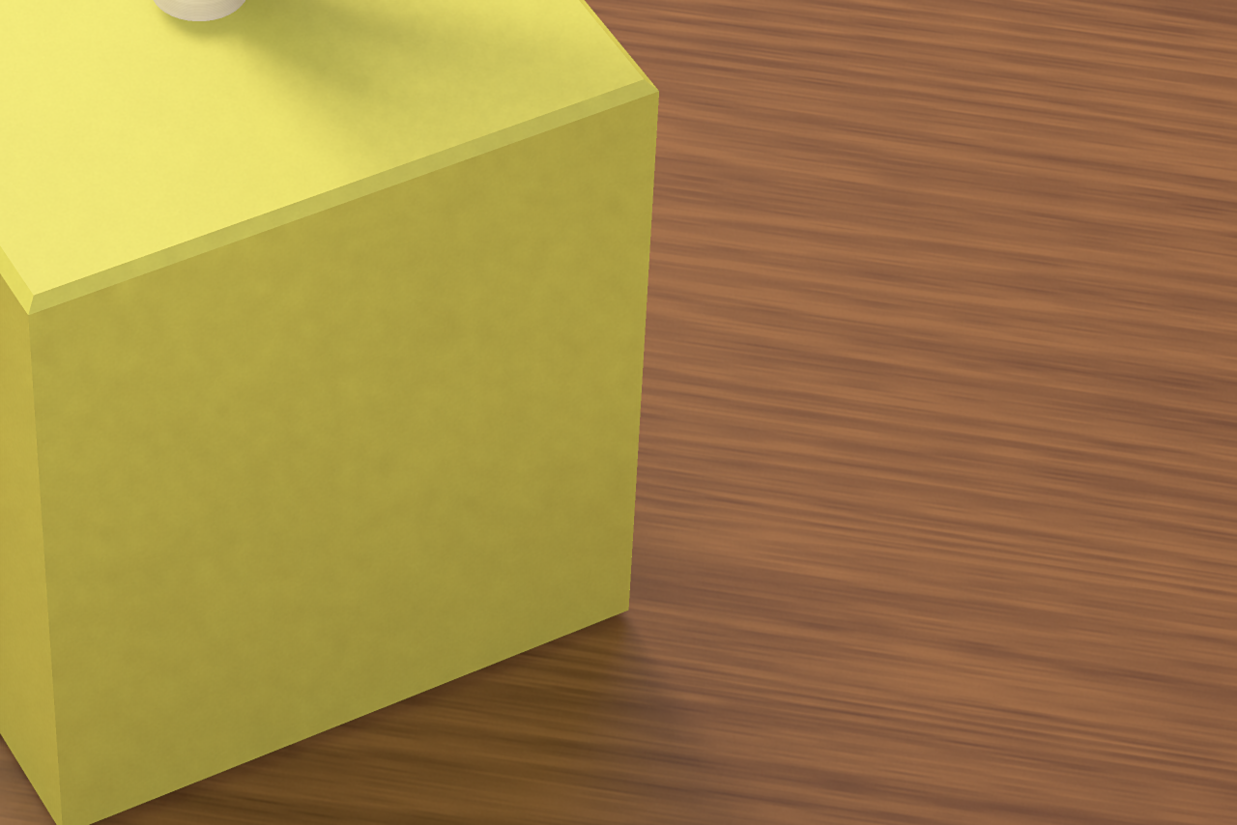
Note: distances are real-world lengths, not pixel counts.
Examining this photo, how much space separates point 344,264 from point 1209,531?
8.53 inches

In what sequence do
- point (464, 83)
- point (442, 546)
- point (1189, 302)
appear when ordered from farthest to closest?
point (1189, 302) > point (442, 546) > point (464, 83)

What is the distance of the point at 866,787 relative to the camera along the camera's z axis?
0.943 metres

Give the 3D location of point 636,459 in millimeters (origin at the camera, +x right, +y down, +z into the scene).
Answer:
(3, 9, 939)

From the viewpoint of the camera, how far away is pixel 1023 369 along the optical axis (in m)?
1.022

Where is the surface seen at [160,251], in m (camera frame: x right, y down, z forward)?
(-0.076, -0.027, 0.837)

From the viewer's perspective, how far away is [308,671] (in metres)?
0.931

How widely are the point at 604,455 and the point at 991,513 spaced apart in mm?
98

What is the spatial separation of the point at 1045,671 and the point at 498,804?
11.1cm

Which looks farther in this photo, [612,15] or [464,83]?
[612,15]

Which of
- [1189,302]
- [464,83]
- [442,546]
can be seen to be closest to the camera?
[464,83]

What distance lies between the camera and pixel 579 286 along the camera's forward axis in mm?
896

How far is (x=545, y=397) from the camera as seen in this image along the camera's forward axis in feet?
2.993

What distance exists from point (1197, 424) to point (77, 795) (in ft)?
0.804

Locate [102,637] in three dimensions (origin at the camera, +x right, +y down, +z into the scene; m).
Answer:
(-0.092, 0.040, 0.893)

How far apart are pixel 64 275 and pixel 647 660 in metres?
0.178

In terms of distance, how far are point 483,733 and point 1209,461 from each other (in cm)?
16.3

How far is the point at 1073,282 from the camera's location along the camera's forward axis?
1.040m

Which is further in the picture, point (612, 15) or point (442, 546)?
point (612, 15)

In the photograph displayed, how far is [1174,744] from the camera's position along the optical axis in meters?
0.954

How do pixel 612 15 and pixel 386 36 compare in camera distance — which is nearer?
pixel 386 36

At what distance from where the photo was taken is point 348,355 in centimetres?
87.6

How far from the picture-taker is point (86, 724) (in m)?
0.907
